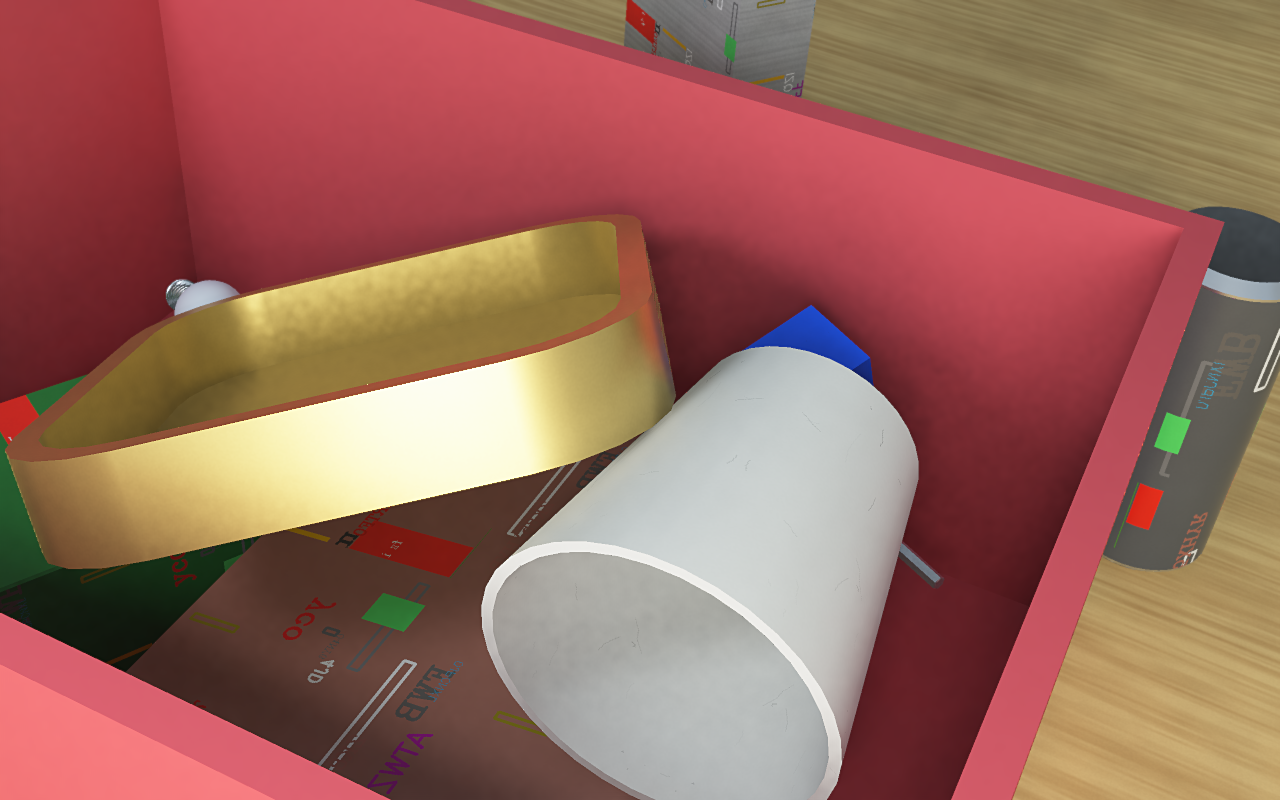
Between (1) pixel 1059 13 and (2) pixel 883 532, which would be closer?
(2) pixel 883 532

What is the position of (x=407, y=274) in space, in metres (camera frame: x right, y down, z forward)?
(-0.078, -0.042, 0.520)

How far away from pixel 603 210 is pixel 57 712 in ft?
0.97

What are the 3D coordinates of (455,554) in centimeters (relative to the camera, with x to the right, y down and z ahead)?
(-5.5, 4.6, 46.5)

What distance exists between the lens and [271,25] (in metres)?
0.57

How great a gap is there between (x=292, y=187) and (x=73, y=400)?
0.694ft

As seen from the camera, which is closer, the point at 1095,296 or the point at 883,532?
the point at 883,532

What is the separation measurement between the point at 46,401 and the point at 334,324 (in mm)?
100

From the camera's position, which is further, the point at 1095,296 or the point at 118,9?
the point at 118,9

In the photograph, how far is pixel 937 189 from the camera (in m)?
0.49

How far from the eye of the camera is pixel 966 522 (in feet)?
1.83

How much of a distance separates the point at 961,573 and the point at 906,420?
0.07 m

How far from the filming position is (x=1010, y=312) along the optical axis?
1.642 ft

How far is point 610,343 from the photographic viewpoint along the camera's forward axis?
36.5 cm

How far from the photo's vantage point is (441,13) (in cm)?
53.5

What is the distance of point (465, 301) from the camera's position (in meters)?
0.52

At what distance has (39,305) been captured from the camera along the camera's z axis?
1.929 ft

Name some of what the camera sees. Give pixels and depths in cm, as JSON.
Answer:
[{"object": "tray", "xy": [359, 425], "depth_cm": 35.9}]
